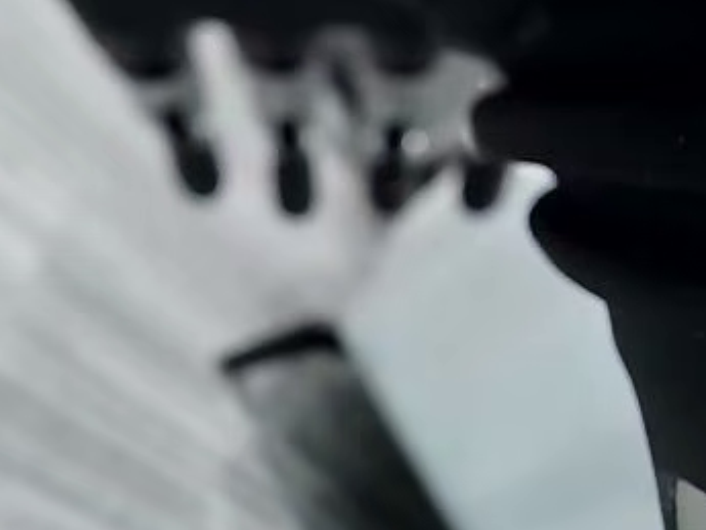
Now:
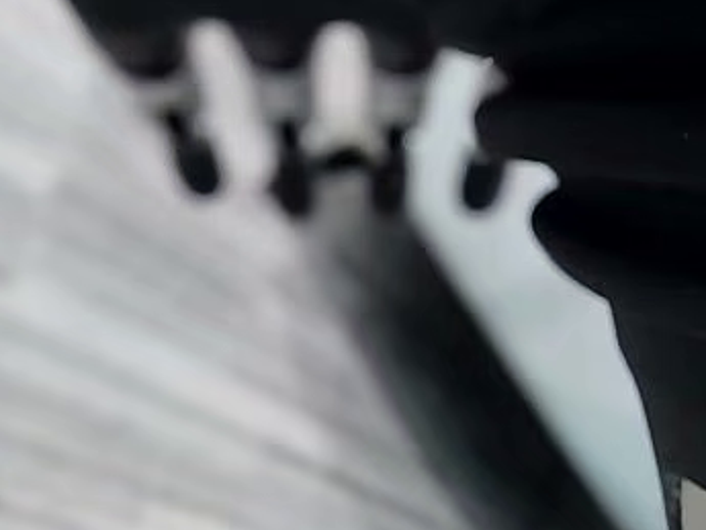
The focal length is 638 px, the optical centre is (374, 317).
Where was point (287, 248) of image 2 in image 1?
[242, 437]
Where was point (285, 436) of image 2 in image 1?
out of view
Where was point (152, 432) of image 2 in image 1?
out of view
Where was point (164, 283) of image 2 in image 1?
[97, 498]
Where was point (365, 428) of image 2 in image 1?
out of view
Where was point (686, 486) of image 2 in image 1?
on the gripper
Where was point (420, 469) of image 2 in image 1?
out of view
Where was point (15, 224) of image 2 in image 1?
out of view
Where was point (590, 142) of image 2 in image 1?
on the gripper
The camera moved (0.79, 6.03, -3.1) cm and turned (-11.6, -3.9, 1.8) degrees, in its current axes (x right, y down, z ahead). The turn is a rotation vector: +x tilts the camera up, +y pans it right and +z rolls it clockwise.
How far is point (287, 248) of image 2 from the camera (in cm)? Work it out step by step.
Same point in image 1: (242, 437)
Lens distortion: small
Without the rotation = (242, 437) rotated by (11.6, 3.9, -1.8) degrees = (290, 309)
Shift in y = 309 - 248 = 61 px
Pixels from centre = 309 - 317 = -8 px
Depth = (focal length * move down - pixels from centre * move ahead) / shift = (638 * 6.03 - (-8) * (-3.1)) / 61 = (3847.14 - 24.8) / 61 = 3822.34 / 61 = 62.7 cm
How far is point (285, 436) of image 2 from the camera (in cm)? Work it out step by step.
Same point in image 1: out of view, so can't triangulate
Depth ≈ 48.6 cm
